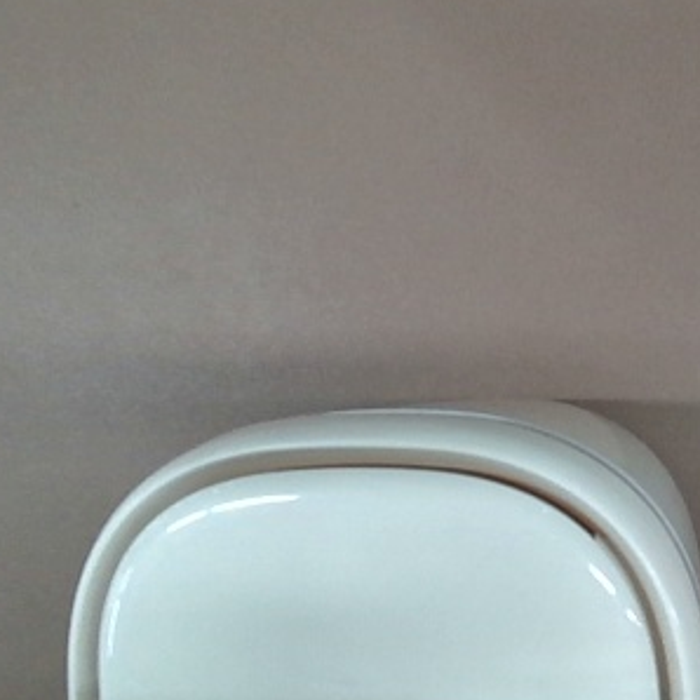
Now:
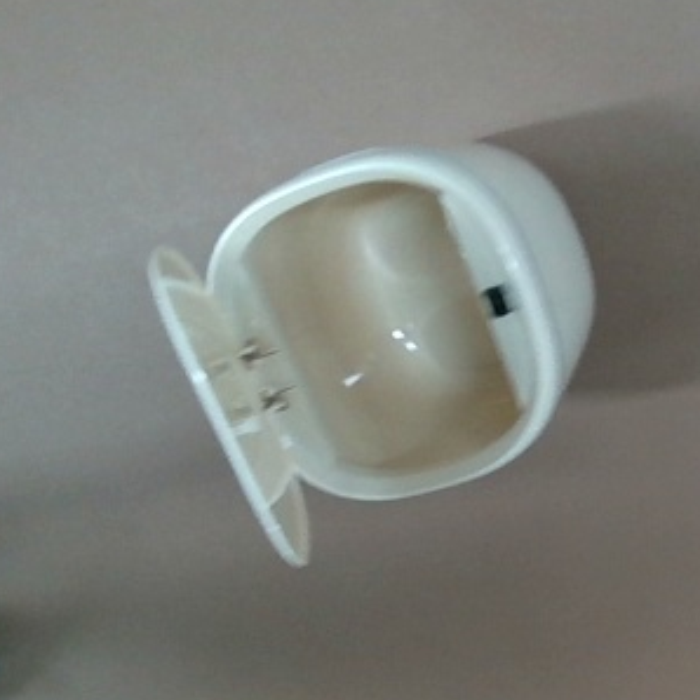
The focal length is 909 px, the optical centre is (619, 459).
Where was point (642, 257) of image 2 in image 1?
out of view
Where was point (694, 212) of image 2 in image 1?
out of view
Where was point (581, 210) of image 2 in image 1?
out of view
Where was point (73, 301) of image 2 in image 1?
out of view
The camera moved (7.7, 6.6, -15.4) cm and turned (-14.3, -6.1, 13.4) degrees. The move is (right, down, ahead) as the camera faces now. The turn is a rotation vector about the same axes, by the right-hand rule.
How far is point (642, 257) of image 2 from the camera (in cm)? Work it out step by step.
In image 1: out of view, so can't triangulate
Depth ≈ 45.4 cm
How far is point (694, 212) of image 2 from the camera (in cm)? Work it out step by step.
In image 1: out of view, so can't triangulate
Depth ≈ 44.2 cm
